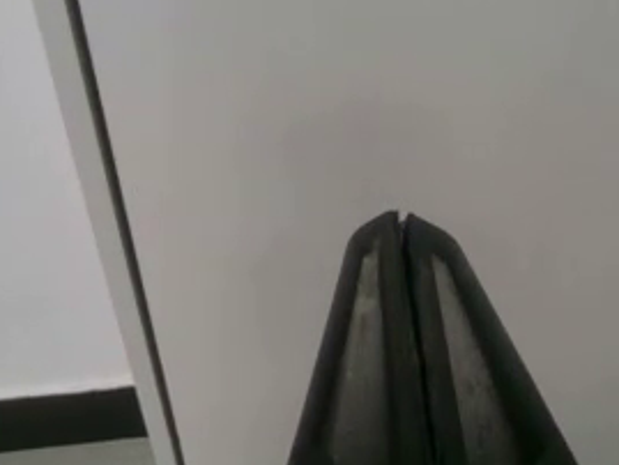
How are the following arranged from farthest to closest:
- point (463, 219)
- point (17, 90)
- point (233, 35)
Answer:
point (17, 90) → point (463, 219) → point (233, 35)

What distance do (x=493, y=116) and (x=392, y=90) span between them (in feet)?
0.133

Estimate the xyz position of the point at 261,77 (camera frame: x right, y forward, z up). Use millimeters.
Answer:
(-15, 249, 50)

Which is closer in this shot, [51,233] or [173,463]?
[173,463]

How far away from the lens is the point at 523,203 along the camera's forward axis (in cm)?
29.9

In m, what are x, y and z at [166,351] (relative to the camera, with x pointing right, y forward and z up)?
(-0.059, 0.316, -0.050)

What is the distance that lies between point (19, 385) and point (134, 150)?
1.855ft

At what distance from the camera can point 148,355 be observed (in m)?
0.312

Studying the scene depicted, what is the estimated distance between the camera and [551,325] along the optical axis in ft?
1.133

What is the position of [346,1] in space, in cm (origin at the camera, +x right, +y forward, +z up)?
(1.2, 23.8, 7.2)

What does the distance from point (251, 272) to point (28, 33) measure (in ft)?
1.105

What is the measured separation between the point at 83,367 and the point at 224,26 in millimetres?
573

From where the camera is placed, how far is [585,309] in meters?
0.344

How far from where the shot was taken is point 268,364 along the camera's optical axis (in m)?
0.331

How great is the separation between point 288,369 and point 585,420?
0.172 metres

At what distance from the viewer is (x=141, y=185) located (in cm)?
26.5

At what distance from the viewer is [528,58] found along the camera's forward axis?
0.856 ft

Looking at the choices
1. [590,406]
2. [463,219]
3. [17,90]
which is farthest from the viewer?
[17,90]

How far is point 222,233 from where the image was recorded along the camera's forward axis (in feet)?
0.932

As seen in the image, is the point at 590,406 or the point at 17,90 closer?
the point at 590,406

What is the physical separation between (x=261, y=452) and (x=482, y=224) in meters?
0.161

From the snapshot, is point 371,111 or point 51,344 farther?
point 51,344

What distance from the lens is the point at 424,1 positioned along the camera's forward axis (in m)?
0.242
